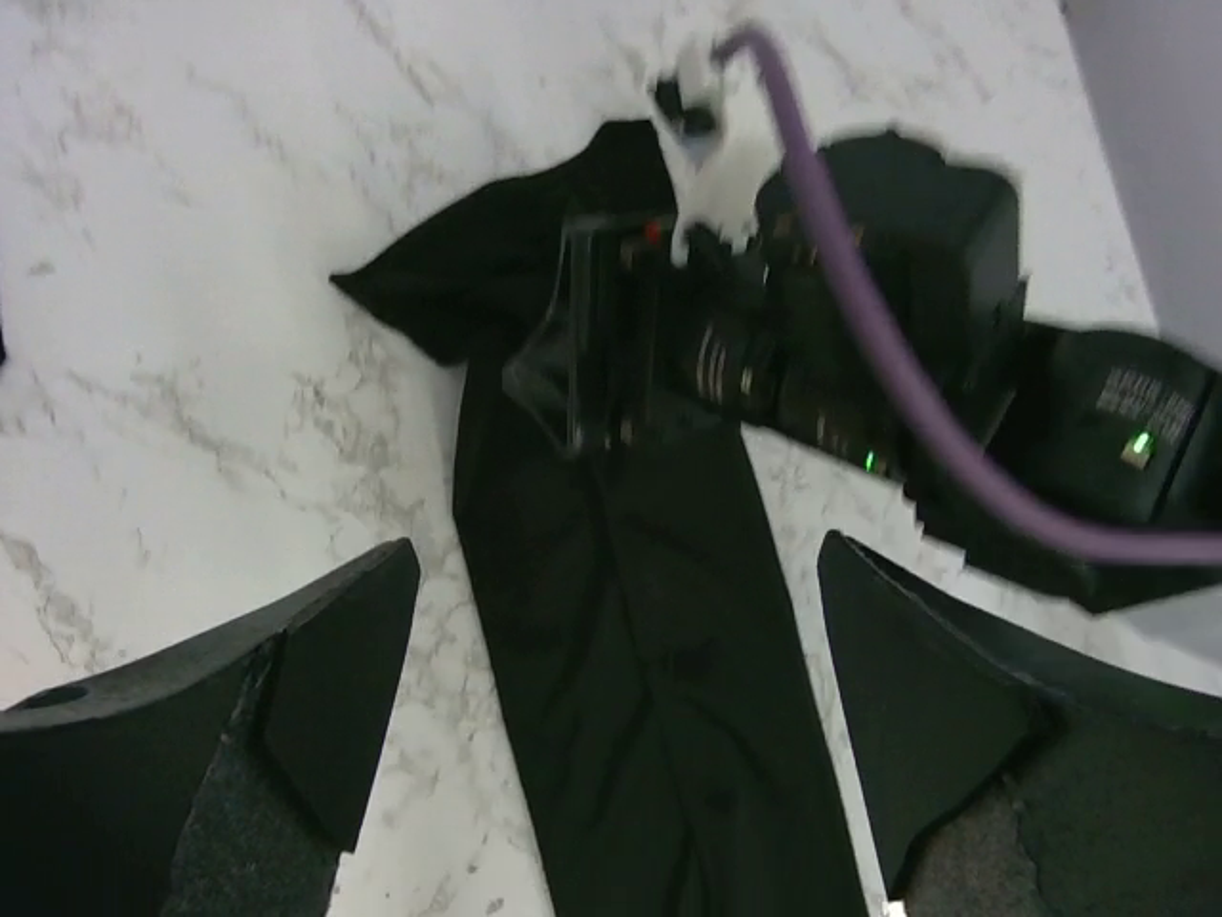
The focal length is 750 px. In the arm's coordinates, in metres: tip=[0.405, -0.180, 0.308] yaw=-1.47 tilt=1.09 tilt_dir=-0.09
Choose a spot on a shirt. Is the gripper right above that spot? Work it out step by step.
Shirt: at (650, 688)
Where the gripper would land: (442, 581)
Gap right in the image ≈ 0.123 m
Gap up in the image ≈ -0.064 m
Image right, in the arm's axes = (cos(yaw), sin(yaw)) = (cos(-1.47), sin(-1.47)) = (0.101, -0.995)
Image up, in the arm's axes = (-sin(yaw), cos(yaw)) = (0.995, 0.101)
Move = gap right × image right + gap up × image up = 0.123 × (0.101, -0.995) + (-0.064) × (0.995, 0.101) = (-0.051, -0.129) m
Target = tip + move = (0.405, -0.180) + (-0.051, -0.129) = (0.354, -0.309) m
Length of the move = √((-0.051)² + (-0.129)²) = 0.139 m
Lined up (within 0.02 m)? 0.139 ≥ 0.02, so no
